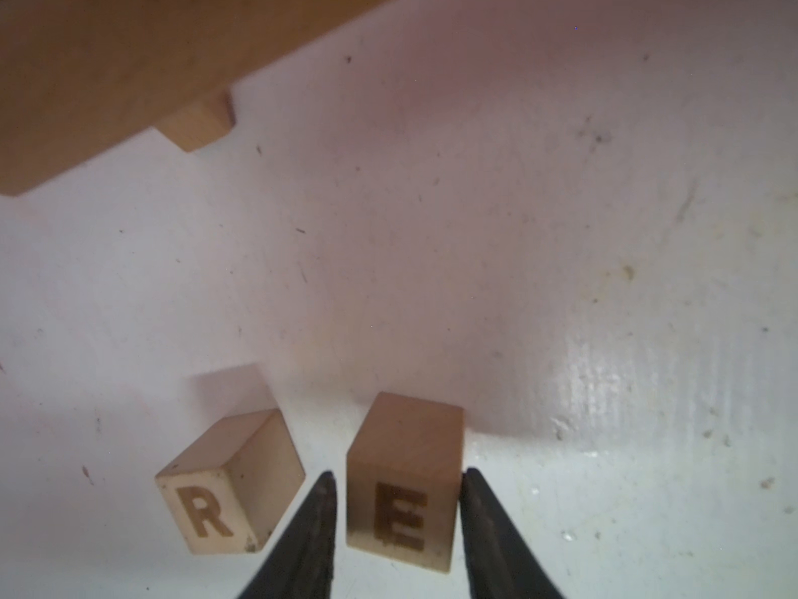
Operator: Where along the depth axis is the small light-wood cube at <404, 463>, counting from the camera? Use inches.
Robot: 3 inches
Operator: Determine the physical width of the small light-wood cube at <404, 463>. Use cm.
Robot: 3 centimetres
